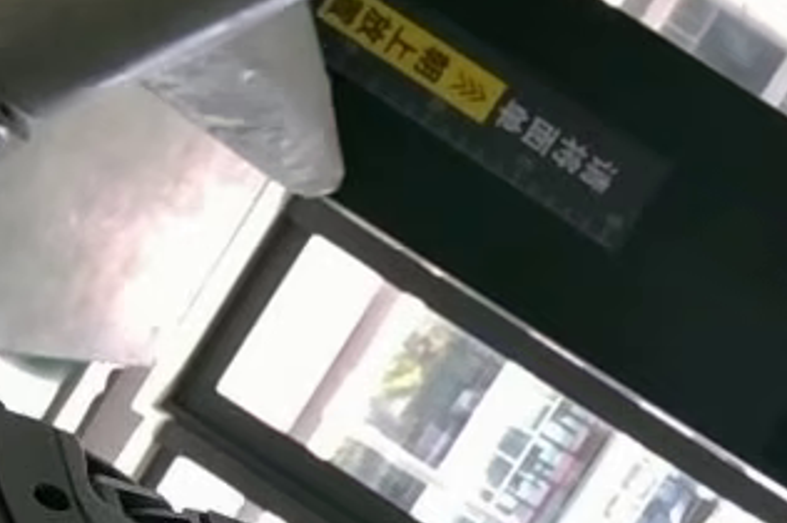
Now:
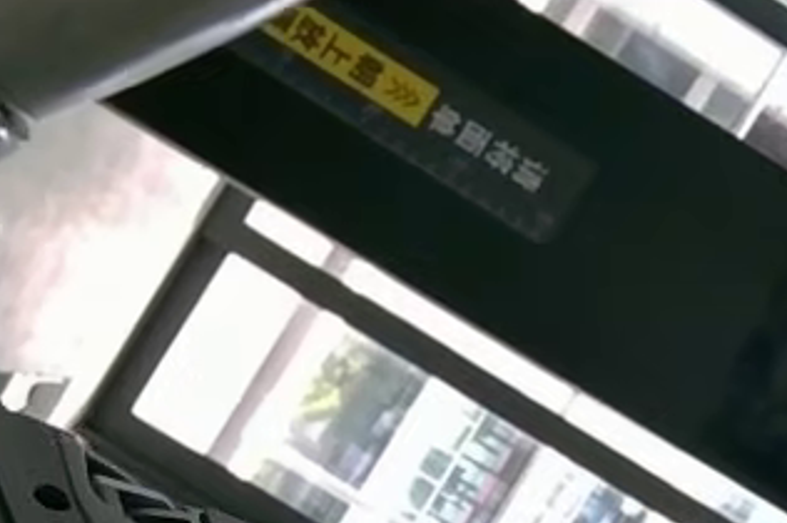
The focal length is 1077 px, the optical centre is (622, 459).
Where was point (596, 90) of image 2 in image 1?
[666, 87]
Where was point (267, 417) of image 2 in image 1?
[348, 395]
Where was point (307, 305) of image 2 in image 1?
[388, 287]
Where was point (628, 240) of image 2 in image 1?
[697, 242]
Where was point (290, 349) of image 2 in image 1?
[371, 329]
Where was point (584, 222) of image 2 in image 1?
[651, 223]
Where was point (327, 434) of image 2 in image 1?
[408, 412]
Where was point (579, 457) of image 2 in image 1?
[652, 443]
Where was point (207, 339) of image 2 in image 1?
[287, 321]
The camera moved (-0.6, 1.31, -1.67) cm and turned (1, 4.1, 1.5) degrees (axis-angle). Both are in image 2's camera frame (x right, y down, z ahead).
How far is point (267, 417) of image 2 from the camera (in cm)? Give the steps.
Match in image 1: (348, 395)
Lens distortion: small
Without the rotation = (348, 395) rotated by (-1, -4.1, -1.5) degrees = (263, 421)
Parallax in x = 263 − 267 = -4 px, too small to triangulate
Depth by eye ≈ 247.7 cm
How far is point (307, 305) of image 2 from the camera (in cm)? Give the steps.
Match in image 1: (388, 287)
Lens distortion: small
Without the rotation = (388, 287) rotated by (-1, -4.1, -1.5) degrees = (302, 311)
Parallax in y = 311 − 305 = 6 px, too small to triangulate
Depth by eye ≈ 246.7 cm
